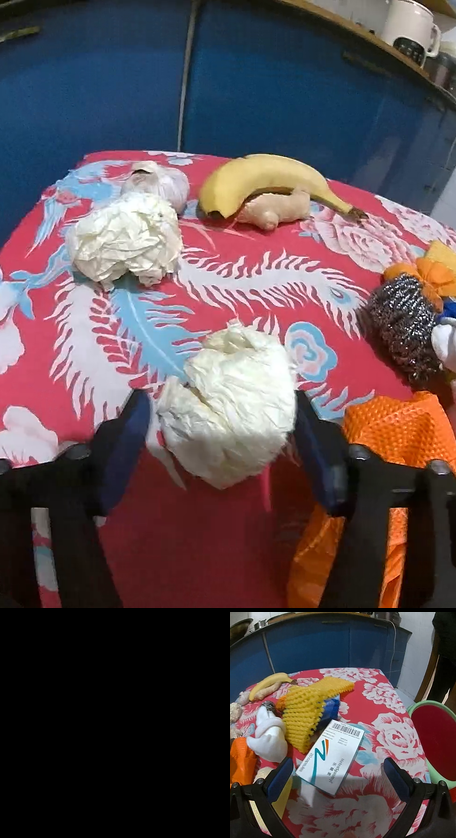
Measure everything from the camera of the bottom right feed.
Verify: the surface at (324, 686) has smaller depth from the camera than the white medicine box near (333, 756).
No
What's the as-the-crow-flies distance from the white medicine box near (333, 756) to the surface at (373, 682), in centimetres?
22.0 centimetres
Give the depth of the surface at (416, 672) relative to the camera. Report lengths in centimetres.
85.5 centimetres
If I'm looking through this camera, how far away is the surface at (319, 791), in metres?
0.105 metres
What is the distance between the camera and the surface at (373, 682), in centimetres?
25.3 centimetres
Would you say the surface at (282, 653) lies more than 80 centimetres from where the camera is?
No
